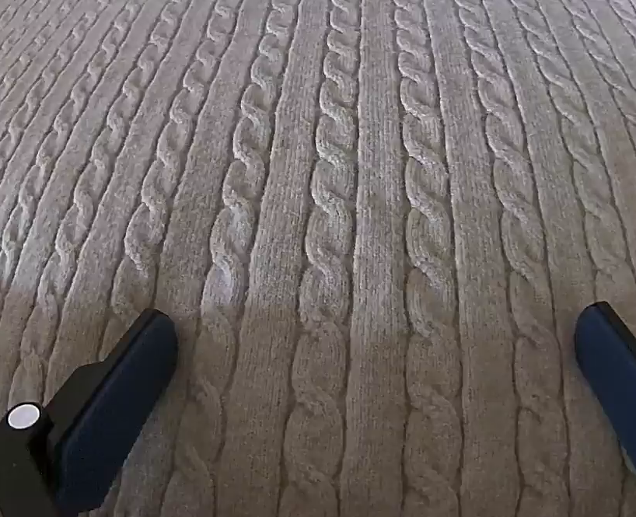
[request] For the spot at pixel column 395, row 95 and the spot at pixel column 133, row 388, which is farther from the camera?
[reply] spot at pixel column 395, row 95
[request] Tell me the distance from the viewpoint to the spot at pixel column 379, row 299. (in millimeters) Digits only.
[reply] 125
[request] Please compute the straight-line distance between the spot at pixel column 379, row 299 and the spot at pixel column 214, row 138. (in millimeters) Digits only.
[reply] 81
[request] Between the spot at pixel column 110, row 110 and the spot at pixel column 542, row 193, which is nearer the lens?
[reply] spot at pixel column 542, row 193
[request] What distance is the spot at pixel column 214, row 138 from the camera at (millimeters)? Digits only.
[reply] 160
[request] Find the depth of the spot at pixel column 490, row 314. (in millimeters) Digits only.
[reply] 119
